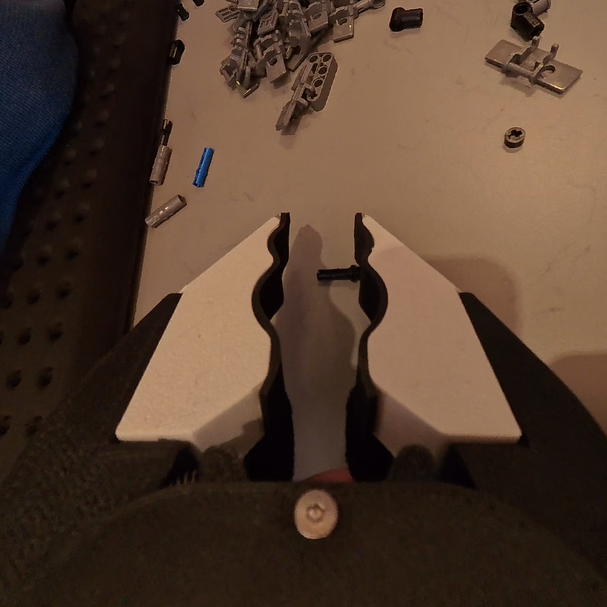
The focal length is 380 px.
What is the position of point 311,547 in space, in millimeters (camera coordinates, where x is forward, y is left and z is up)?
(51, -1, -29)

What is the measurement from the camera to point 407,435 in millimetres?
71

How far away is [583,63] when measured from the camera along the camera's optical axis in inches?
5.37

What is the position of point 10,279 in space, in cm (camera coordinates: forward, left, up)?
(22.6, 16.8, 1.6)

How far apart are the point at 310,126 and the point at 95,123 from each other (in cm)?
14.1

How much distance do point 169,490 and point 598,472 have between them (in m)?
0.064

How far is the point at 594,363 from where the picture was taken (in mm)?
120

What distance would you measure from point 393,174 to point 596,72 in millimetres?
88

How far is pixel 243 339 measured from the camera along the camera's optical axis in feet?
0.271

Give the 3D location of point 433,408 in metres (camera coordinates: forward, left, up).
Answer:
(0.069, -0.023, -0.018)

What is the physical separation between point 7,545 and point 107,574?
17 millimetres

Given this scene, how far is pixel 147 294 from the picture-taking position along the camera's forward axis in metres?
0.208

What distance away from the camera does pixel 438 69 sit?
163 mm

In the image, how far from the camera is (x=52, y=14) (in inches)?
9.18

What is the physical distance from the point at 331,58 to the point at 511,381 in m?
0.182

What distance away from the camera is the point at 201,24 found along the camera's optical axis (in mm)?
244

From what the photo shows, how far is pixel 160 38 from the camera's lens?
0.788ft
